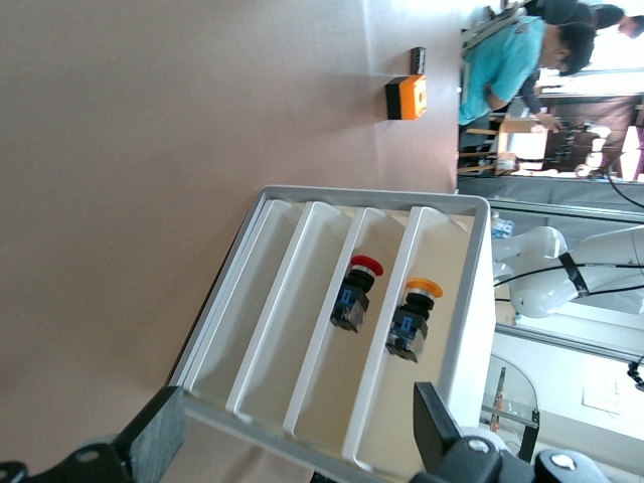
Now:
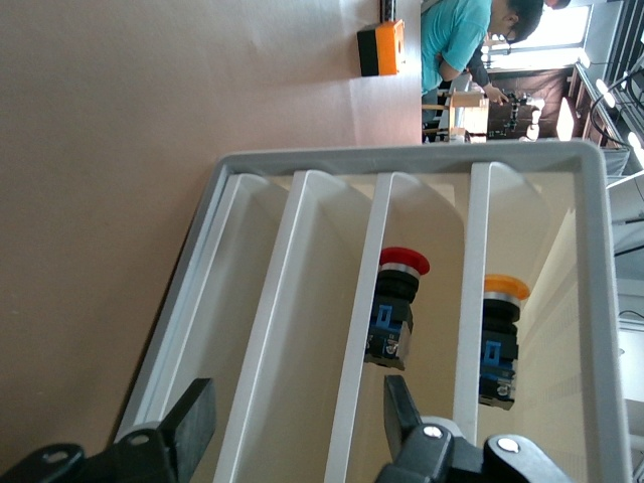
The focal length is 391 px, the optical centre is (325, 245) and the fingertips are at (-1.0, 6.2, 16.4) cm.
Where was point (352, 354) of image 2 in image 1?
[323, 316]
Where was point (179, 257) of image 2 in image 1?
[229, 251]
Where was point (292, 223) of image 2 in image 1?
[300, 235]
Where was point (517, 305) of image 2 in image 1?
[432, 299]
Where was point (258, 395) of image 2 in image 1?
[266, 342]
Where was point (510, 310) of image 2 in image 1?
[427, 302]
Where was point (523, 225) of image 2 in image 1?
[453, 250]
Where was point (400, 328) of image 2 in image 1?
[354, 304]
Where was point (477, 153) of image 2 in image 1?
[417, 200]
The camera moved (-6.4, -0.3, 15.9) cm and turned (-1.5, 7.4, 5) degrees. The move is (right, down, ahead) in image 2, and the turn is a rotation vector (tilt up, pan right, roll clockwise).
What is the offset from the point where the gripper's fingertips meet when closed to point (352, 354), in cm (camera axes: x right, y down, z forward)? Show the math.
Match in image 1: (323, 316)
Lens distortion: small
Corrected for the turn = (323, 316) rotated by (1.5, -7.4, -5) degrees = (278, 308)
Shift in x = 278 − 352 = -74 px
Pixels from centre = 278 − 325 = -47 px
Depth = (focal length × move right − pixels from centre × move ahead) ÷ shift = (391 × (-6.4) − (-47) × 15.9) ÷ (-74) = (-2502.4 − (-747.3)) ÷ (-74) = -1755.1 ÷ (-74) = 23.7 cm
Right of the camera = (x − centre x) × depth ÷ focal length = (352 − 325) × 23.7 ÷ 391 = 1.6 cm
Down from the camera = (y − centre y) × depth ÷ focal length = (354 − 245) × 23.7 ÷ 391 = 6.6 cm
From the fingertips = (right, down, depth) − fingertips = (1.6, 6.6, 23.7) − (-1.0, 6.2, 16.4) = (2.6, 0.4, 7.3) cm
Between the fingers? no
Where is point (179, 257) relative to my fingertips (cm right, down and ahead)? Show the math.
Match in image 1: (229, 251)
Lens distortion: small
Corrected for the turn = (229, 251) rotated by (1.5, -7.4, -5) degrees = (174, 252)
Shift in x = 174 − 179 = -5 px, too small to triangulate
Depth ≈ 31.2 cm
Right of the camera = (x − centre x) × depth ÷ focal length = (179 − 325) × 31.2 ÷ 391 = -11.7 cm
Down from the camera = (y − centre y) × depth ÷ focal length = (257 − 245) × 31.2 ÷ 391 = 1.0 cm
From the fingertips = (right, down, depth) − fingertips = (-11.7, 1.0, 31.2) − (-1.0, 6.2, 16.4) = (-10.7, -5.2, 14.8) cm
Between the fingers? no
